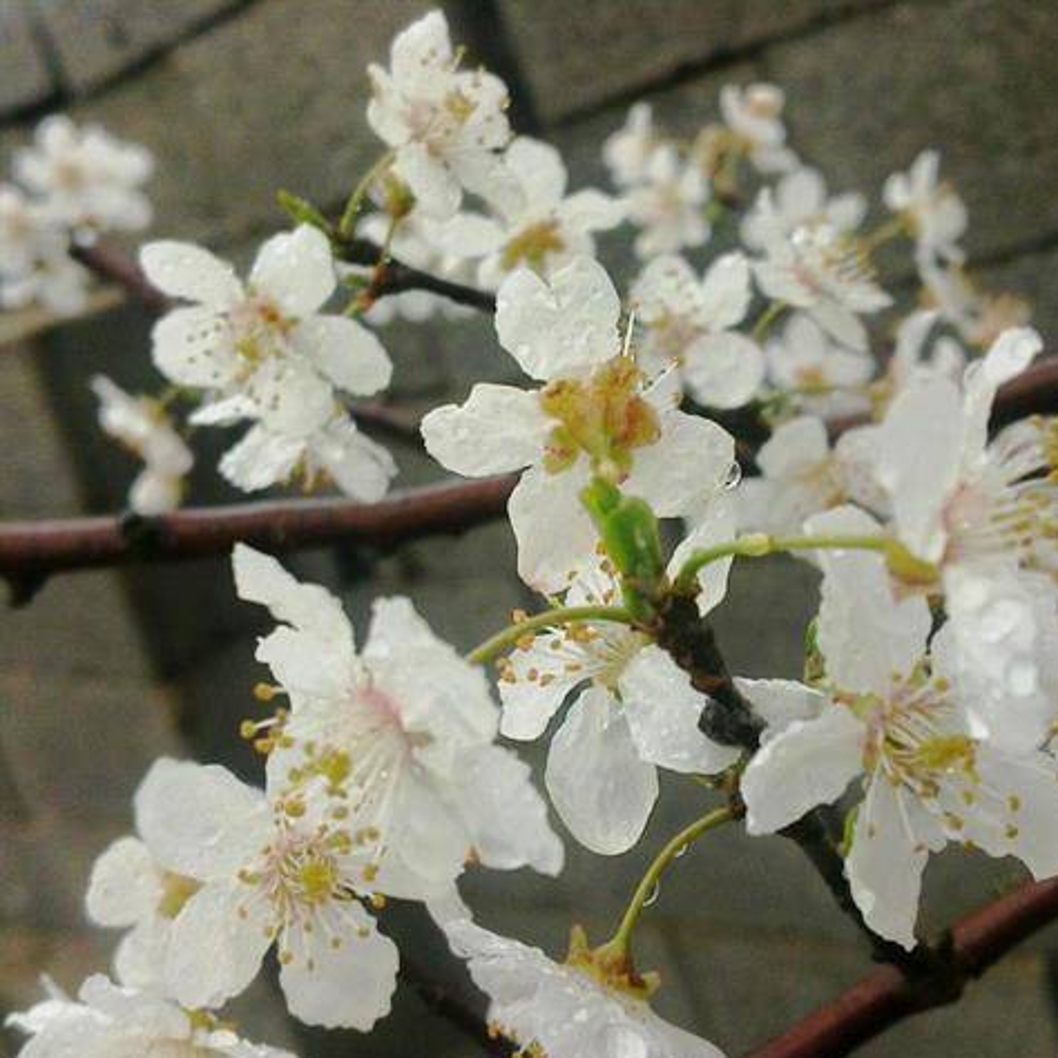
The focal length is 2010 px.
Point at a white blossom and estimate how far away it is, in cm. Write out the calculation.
Pixel: (902, 748)
Edge pixels: (813, 521), (1036, 873)
Size in pixels = √((1036 − 813)² + (873 − 521)²) = 417 px
True size ≈ 2.4 cm
Depth = focal length × true size / size in pixels = 2010 × 2.4 / 417 = 11.6 cm
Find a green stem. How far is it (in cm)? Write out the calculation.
Pixel: (804, 545)
Edge pixels: (681, 565), (927, 563)
Size in pixels = √((927 − 681)² + (565 − 563)²) = 246 px
True size ≈ 1.4 cm
Depth = focal length × true size / size in pixels = 2010 × 1.4 / 246 = 11.4 cm
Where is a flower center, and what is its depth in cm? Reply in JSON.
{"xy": [599, 420], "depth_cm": 12.3}
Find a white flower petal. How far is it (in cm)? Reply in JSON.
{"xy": [887, 864], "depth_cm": 11.8}
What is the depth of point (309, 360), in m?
0.176
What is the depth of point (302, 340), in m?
0.175
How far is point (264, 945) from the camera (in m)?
0.127
